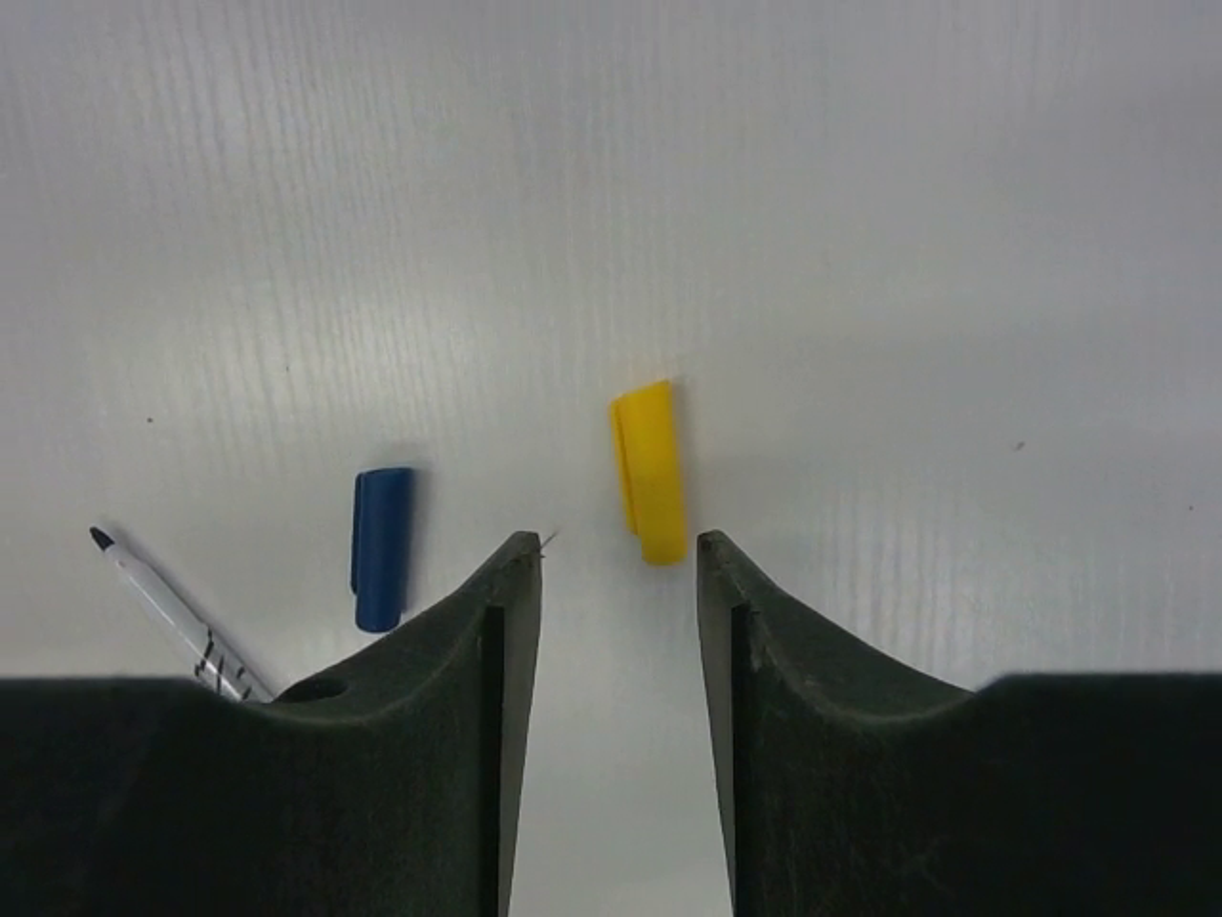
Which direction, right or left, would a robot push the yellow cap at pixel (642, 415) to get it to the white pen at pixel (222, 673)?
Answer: left
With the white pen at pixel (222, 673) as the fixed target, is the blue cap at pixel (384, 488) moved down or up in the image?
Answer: down
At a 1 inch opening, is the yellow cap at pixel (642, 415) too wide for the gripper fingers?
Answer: no
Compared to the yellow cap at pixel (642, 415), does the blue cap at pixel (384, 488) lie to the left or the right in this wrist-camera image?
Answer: left
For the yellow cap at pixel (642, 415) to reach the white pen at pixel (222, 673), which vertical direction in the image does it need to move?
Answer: down
